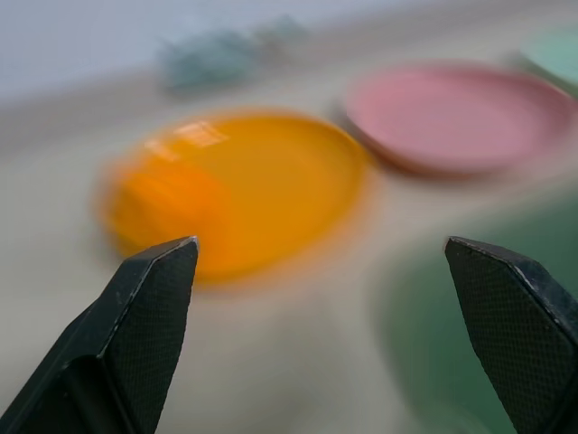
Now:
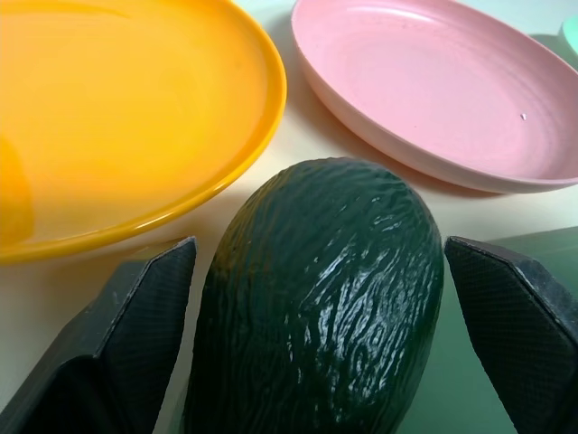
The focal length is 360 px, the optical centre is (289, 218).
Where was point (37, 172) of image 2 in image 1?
[267, 238]
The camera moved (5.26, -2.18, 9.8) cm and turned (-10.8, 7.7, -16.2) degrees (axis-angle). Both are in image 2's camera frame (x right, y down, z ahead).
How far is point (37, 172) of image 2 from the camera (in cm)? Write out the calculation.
Match in image 1: (267, 238)
Lens distortion: small
Without the rotation = (267, 238) rotated by (10.8, -7.7, 16.2) degrees = (223, 156)
Parallax in x = 223 − 37 = 186 px
Pixels from centre = 223 − 289 = -66 px
Depth = (focal length × move right − pixels from centre × move ahead) ÷ parallax = (360 × 5.26 − (-66) × 9.8) ÷ 186 = (1893.6 − (-646.8)) ÷ 186 = 2540.4 ÷ 186 = 13.7 cm
